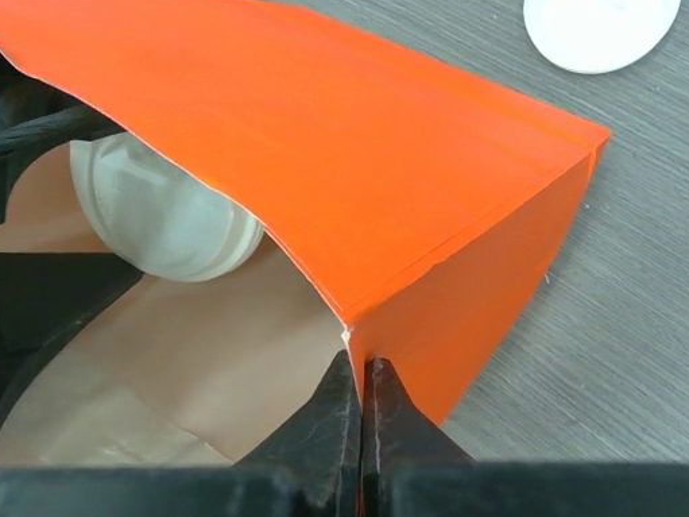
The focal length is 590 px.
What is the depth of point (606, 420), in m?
0.343
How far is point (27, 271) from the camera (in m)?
0.219
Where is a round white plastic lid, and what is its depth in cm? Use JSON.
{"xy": [599, 10], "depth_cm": 36.9}
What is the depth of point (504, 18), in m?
0.393
